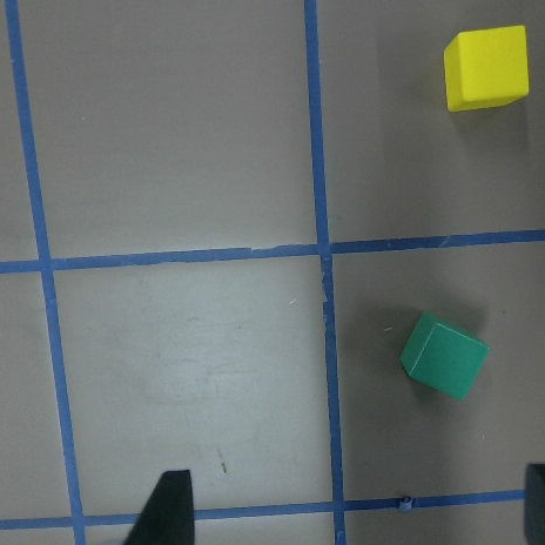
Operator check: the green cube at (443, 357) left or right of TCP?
Right.
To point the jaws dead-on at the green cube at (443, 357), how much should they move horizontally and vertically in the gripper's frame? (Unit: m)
Right by 0.092 m / down by 0.030 m.
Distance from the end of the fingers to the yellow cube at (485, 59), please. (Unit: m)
0.349 m.
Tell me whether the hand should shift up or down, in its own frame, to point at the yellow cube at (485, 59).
Up.
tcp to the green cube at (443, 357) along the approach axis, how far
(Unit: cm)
27.0 cm.
